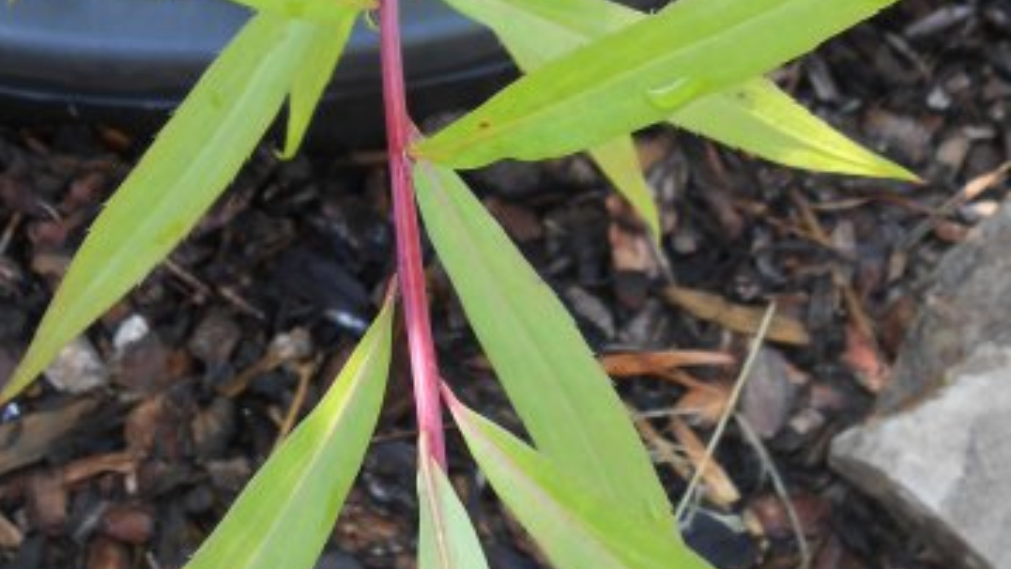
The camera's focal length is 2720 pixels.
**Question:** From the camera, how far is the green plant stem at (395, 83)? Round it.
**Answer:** 52 cm

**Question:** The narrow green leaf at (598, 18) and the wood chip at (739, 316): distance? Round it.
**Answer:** 27 cm

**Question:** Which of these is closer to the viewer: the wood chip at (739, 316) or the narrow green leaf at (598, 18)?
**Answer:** the narrow green leaf

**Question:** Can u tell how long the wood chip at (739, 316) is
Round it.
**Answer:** 4 cm

